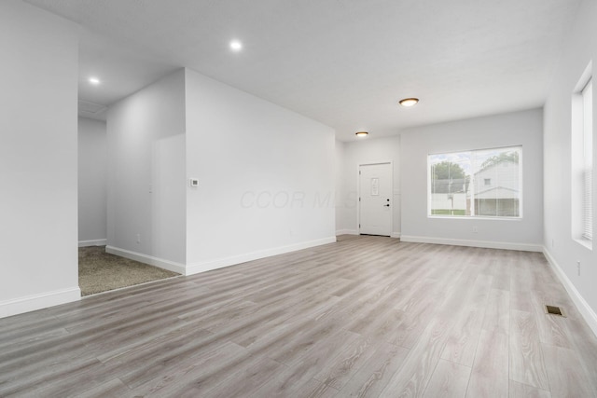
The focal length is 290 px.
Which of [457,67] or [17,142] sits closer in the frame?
[17,142]

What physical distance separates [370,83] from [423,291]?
3.20 m

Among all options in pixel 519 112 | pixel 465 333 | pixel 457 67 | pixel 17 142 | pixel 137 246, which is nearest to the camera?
pixel 465 333

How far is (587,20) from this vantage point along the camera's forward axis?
252cm

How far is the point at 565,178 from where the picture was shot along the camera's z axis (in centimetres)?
347

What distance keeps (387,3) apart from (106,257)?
569 centimetres

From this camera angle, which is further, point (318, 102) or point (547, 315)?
point (318, 102)

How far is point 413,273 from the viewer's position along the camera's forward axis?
4039 mm

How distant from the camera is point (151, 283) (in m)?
3.58

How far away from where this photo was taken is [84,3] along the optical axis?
271 cm

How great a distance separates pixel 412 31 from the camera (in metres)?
3.15

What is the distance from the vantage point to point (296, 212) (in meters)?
6.13

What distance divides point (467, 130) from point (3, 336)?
798 cm

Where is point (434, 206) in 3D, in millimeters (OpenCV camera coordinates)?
(3384, 186, 7113)

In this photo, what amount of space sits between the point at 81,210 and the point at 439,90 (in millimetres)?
7869

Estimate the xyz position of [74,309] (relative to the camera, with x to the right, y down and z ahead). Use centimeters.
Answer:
(-213, 105, 270)

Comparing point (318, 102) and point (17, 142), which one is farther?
point (318, 102)

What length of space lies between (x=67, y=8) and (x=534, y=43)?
5092 millimetres

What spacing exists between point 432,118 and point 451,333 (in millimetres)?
5517

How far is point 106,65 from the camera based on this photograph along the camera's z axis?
400cm

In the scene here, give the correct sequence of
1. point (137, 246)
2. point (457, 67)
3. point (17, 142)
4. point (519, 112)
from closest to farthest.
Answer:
1. point (17, 142)
2. point (457, 67)
3. point (137, 246)
4. point (519, 112)

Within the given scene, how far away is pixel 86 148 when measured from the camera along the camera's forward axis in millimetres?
6668

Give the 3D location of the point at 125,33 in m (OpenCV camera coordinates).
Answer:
(-1.94, -1.86, 3.20)
